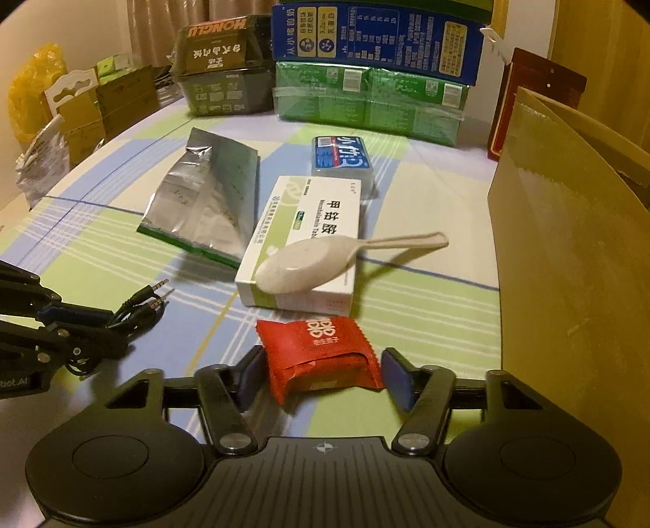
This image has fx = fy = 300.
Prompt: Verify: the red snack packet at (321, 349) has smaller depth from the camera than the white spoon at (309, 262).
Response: yes

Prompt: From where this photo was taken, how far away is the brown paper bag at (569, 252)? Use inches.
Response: The brown paper bag at (569, 252) sits 4.0in from the camera.

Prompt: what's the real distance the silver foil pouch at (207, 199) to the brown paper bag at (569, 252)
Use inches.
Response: The actual distance between the silver foil pouch at (207, 199) and the brown paper bag at (569, 252) is close to 8.7in.

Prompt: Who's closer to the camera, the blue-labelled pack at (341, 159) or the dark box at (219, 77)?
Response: Depth-wise, of the blue-labelled pack at (341, 159) and the dark box at (219, 77), the nearer is the blue-labelled pack.

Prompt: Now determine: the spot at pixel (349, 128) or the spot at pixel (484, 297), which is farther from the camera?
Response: In this photo, of the spot at pixel (349, 128) and the spot at pixel (484, 297), the more distant one is the spot at pixel (349, 128).

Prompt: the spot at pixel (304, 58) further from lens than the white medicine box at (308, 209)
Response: yes

